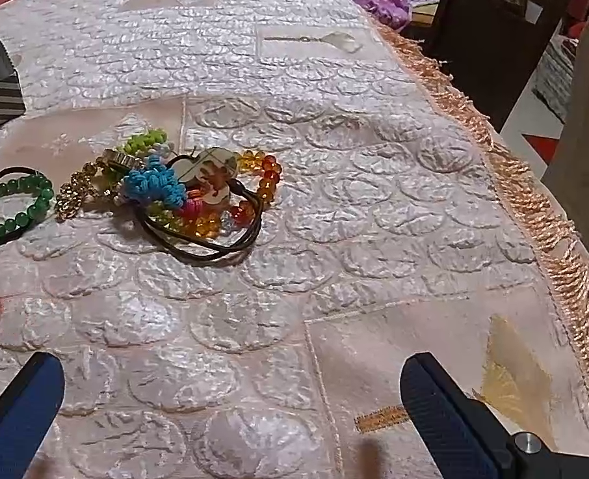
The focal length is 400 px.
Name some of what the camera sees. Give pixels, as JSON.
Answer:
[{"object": "dark wooden chair", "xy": [496, 3]}]

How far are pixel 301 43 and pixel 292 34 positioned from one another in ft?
0.10

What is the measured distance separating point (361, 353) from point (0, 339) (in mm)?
156

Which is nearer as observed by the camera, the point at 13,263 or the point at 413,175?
the point at 13,263

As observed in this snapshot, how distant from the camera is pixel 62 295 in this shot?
6.16 inches

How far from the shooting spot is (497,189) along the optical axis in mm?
244

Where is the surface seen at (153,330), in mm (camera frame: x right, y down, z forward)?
(-56, 37, 152)

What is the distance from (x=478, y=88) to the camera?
828mm

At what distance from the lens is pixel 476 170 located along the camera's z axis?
249 mm

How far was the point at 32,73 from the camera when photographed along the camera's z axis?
312 mm

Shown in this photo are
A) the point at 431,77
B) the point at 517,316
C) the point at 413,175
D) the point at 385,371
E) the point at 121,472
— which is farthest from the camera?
the point at 431,77

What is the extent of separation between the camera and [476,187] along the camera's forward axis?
0.24 metres

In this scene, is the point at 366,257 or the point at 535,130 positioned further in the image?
the point at 535,130

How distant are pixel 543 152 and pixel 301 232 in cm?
218.4

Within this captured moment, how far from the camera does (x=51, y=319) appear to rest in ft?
0.48

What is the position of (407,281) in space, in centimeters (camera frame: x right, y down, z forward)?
(5.4, 2.0, 18.6)

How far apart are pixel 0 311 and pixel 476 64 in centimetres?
98.5

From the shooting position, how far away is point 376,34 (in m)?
0.43
